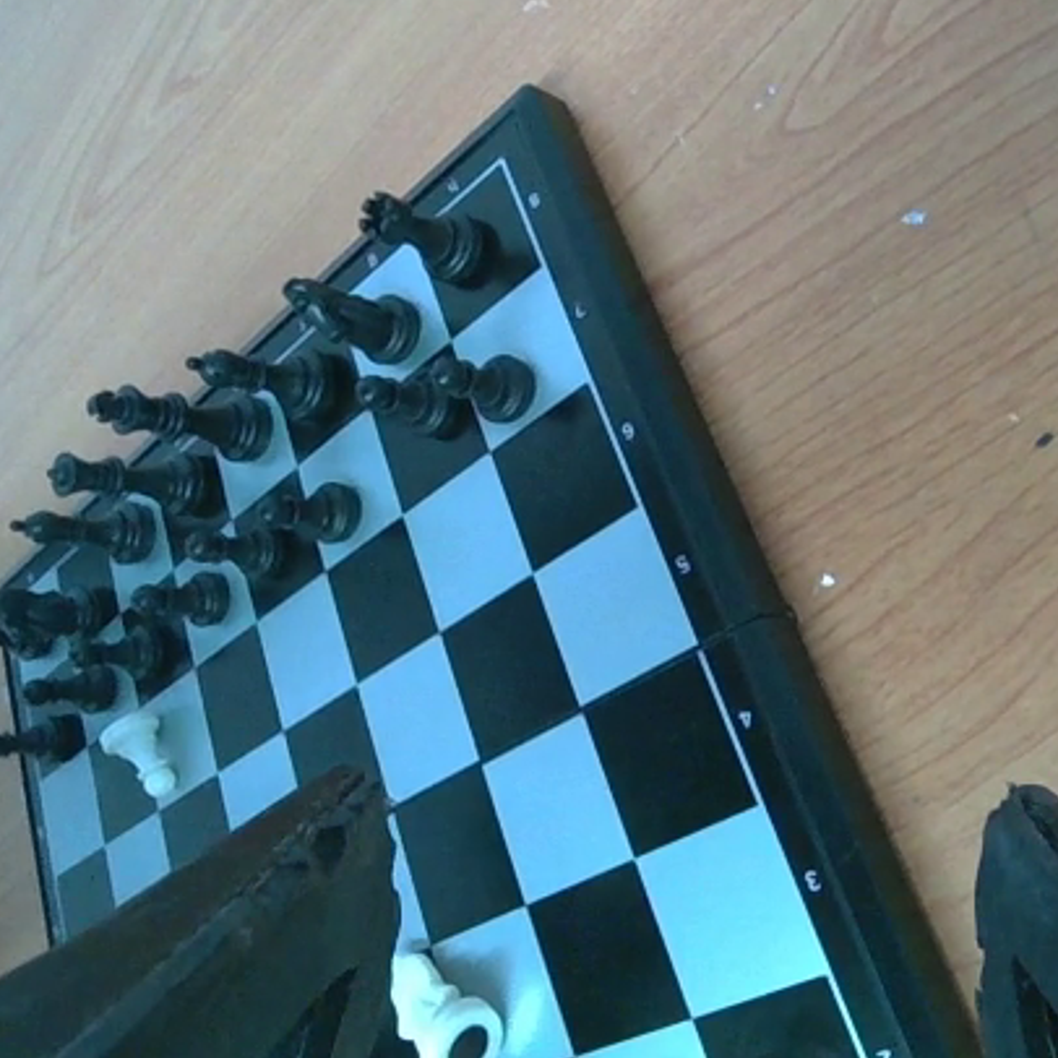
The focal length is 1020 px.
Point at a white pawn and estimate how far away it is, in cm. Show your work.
Location: (128, 738)
Opposite edges: (118, 722), (176, 779)
Size in the image = sqrt((176 - 118)**2 + (779 - 722)**2) = 81 px
Actual size ~ 2.3 cm
Distance from the camera = focal length * actual size / size in the image = 1020 * 2.3 / 81 = 29.0 cm
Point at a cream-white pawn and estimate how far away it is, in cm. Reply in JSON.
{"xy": [454, 1028], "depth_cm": 21.0}
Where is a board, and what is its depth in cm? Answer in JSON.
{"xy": [644, 858], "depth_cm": 20.6}
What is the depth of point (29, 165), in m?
0.42
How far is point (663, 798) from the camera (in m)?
0.20
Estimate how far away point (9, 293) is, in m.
0.42
